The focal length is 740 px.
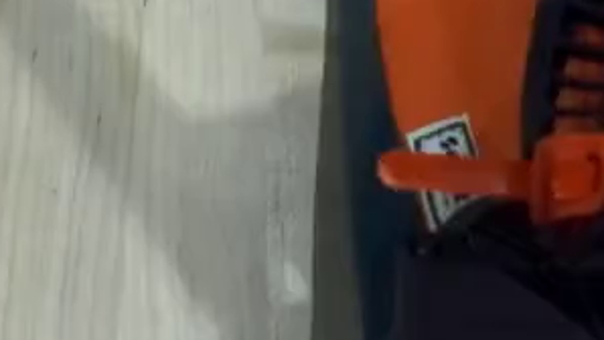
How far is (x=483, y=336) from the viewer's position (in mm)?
135

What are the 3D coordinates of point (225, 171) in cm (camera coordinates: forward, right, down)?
(25.5, -2.5, 0.0)

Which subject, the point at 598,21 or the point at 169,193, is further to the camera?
the point at 169,193

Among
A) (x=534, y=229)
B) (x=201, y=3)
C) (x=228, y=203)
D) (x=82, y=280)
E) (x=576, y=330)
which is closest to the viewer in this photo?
(x=576, y=330)

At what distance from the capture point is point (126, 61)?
0.852 ft

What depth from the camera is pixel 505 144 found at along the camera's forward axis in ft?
0.627

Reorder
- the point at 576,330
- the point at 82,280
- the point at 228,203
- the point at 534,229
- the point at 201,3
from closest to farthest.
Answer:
the point at 576,330 < the point at 534,229 < the point at 82,280 < the point at 228,203 < the point at 201,3

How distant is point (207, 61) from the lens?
0.885 feet

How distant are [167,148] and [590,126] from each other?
146 millimetres

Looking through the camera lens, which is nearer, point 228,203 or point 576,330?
point 576,330

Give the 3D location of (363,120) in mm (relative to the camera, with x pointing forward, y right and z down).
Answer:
(257, 22, -17)

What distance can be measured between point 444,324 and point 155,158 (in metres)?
0.136

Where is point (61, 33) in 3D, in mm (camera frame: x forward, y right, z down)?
(257, -79, -46)

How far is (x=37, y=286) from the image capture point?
0.221 meters

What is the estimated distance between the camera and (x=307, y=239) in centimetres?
25.3

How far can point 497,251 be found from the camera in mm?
151

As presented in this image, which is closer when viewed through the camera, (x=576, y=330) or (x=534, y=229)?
(x=576, y=330)

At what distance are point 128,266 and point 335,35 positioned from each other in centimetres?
12.3

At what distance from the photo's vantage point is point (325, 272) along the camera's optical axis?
0.249 metres

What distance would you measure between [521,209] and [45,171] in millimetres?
146

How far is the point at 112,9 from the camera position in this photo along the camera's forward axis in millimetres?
267

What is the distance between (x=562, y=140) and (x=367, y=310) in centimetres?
11.3
